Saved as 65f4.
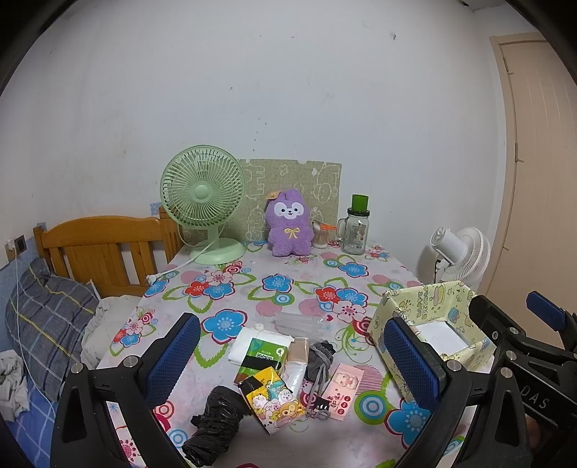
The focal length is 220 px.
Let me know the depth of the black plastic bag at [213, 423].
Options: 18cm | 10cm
18cm
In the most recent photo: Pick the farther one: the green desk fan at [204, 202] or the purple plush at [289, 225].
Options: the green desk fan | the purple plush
the purple plush
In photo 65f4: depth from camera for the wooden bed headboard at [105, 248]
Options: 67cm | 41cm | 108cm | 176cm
67cm
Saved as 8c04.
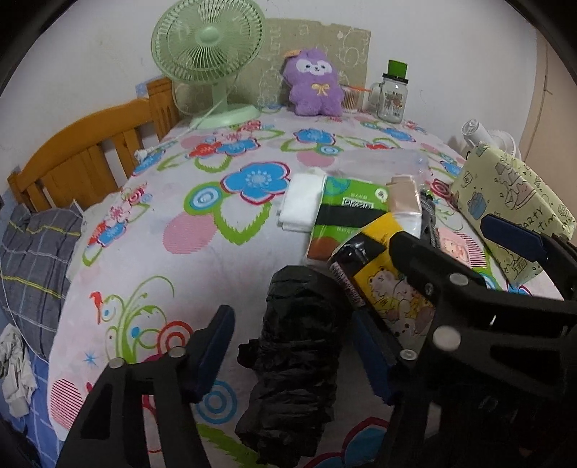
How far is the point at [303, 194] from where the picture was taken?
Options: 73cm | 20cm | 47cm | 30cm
20cm
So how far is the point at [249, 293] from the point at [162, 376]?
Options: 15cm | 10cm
10cm
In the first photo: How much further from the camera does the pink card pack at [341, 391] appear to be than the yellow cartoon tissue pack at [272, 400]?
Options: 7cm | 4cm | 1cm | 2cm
4cm
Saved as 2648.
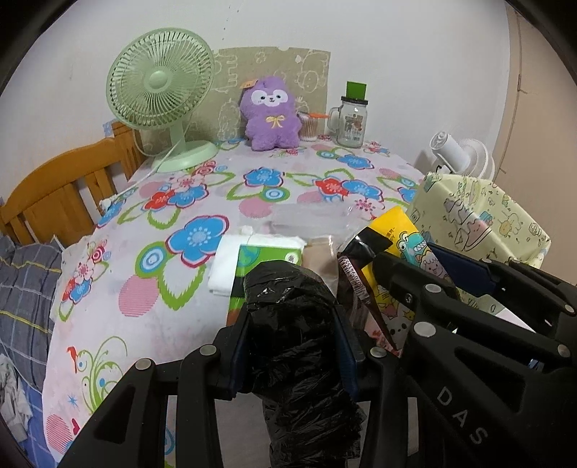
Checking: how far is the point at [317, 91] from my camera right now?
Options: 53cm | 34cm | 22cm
53cm
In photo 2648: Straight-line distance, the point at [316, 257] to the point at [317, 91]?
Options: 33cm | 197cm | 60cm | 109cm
60cm
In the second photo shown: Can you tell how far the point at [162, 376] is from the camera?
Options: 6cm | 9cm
6cm
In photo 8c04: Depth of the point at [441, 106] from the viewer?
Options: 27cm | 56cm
56cm
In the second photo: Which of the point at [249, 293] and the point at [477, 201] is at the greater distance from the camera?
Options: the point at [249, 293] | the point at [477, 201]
the point at [477, 201]
